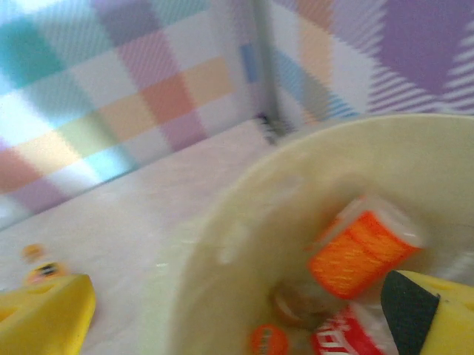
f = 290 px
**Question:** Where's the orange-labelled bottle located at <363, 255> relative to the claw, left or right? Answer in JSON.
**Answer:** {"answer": "right"}

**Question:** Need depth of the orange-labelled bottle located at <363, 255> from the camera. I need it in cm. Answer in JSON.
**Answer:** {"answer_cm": 22.2}

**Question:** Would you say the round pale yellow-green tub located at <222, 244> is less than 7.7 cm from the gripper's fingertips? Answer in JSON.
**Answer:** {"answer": false}

